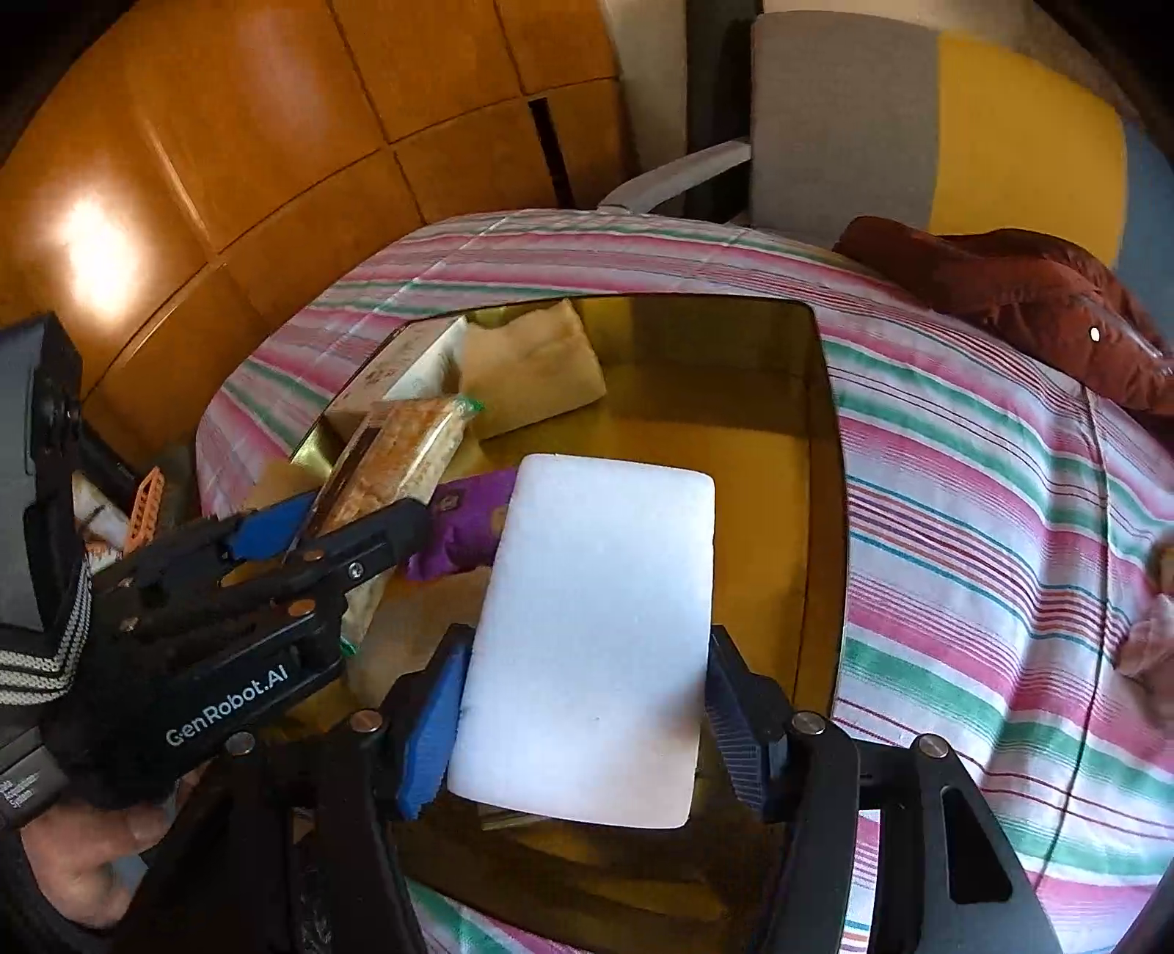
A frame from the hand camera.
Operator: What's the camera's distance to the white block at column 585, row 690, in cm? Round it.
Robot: Around 10 centimetres.
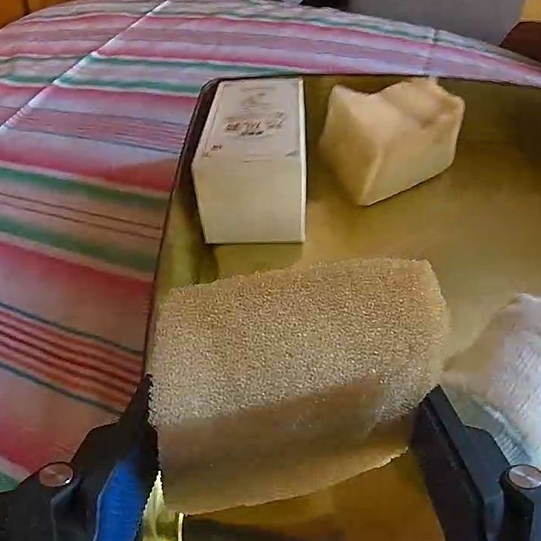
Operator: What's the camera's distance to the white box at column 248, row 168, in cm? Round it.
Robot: Around 21 centimetres.
